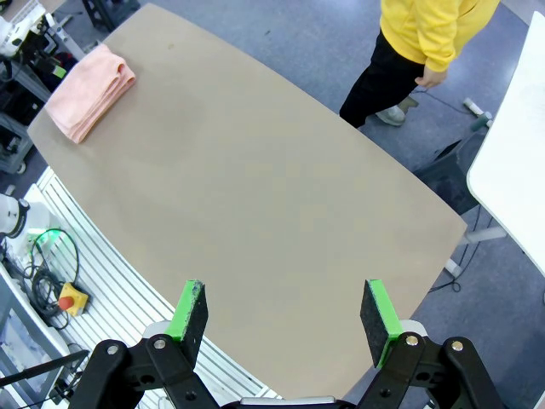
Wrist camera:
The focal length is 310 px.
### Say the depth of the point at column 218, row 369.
759 millimetres

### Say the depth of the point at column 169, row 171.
713 millimetres

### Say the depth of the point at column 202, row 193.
701 millimetres

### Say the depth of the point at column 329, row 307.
649 millimetres

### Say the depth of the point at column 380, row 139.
1667 millimetres

